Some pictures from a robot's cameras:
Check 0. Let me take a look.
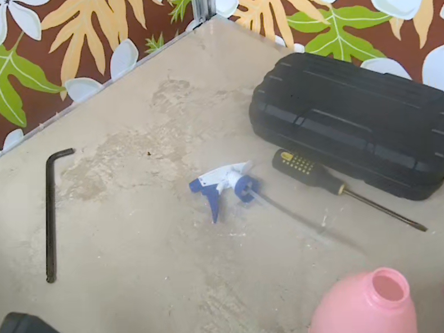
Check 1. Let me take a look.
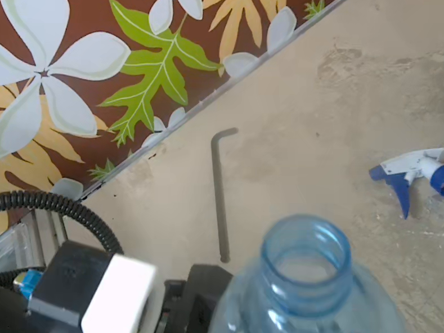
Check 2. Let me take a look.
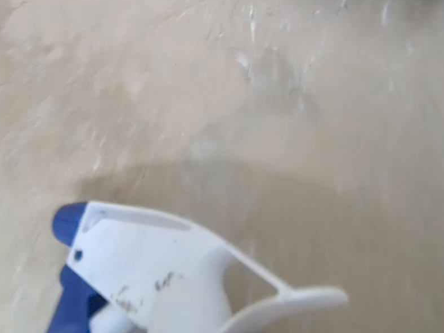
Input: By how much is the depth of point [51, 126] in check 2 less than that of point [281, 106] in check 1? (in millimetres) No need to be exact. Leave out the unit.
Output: 449
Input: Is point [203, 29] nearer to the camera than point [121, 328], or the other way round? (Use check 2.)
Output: point [121, 328]
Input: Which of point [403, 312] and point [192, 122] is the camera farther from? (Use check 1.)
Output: point [192, 122]
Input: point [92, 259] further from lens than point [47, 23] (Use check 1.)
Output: Nope.
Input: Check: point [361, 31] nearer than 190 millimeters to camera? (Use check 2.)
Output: Yep.
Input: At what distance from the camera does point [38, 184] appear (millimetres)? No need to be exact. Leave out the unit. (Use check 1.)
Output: 635
